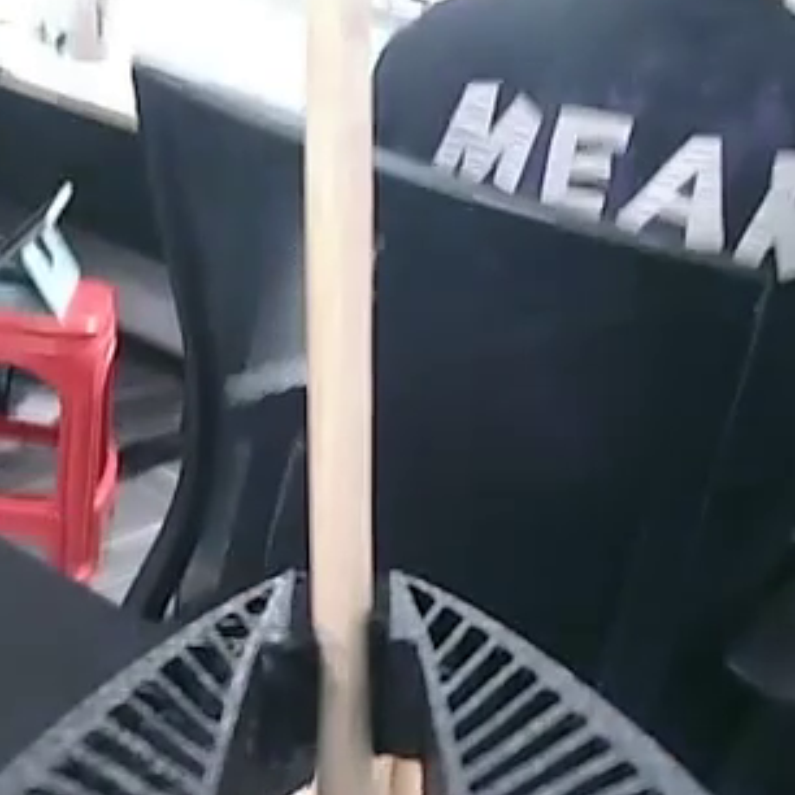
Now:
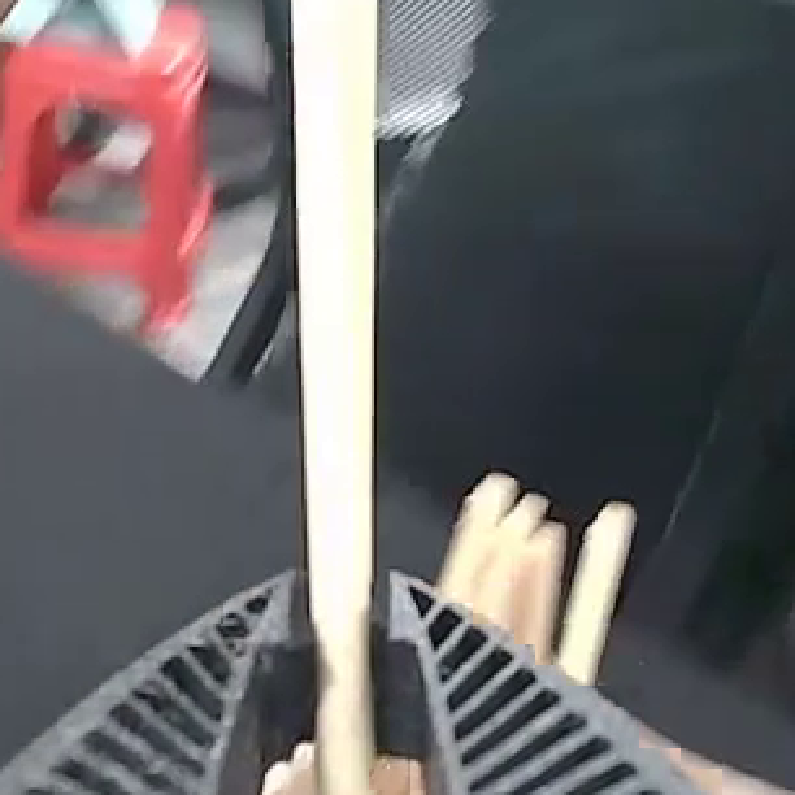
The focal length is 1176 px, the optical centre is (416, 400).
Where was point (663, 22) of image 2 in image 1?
[541, 274]
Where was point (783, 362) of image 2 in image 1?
[671, 579]
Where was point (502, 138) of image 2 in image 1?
[403, 378]
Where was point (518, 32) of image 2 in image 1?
[414, 284]
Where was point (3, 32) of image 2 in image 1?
out of view
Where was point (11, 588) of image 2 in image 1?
out of view
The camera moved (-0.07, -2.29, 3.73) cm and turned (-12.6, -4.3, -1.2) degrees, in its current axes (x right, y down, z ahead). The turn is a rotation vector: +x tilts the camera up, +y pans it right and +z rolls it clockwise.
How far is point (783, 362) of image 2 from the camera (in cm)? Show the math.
Same point in image 1: (671, 579)
Lens distortion: small
Corrected for the turn = (671, 579) rotated by (12.6, 4.3, 1.2) degrees = (761, 326)
Parallax in y = 326 - 362 = -36 px
Pixels from centre = 326 - 400 = -74 px
Depth = (focal length · move down - pixels from centre · move ahead) / parallax = (1176 · (-2.29) - (-74) · 3.73) / (-36) = (-2693.04 - (-276.02)) / (-36) = -2417.02 / (-36) = 67.1 cm
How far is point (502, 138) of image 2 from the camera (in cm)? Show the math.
Same point in image 1: (403, 378)
Lens distortion: small
Corrected for the turn = (403, 378) rotated by (12.6, 4.3, 1.2) degrees = (496, 114)
Parallax in y = 114 - 138 = -24 px
Pixels from centre = 114 - 400 = -286 px
Depth = (focal length · move down - pixels from centre · move ahead) / parallax = (1176 · (-2.29) - (-286) · 3.73) / (-24) = (-2693.04 - (-1066.78)) / (-24) = -1626.26 / (-24) = 67.8 cm
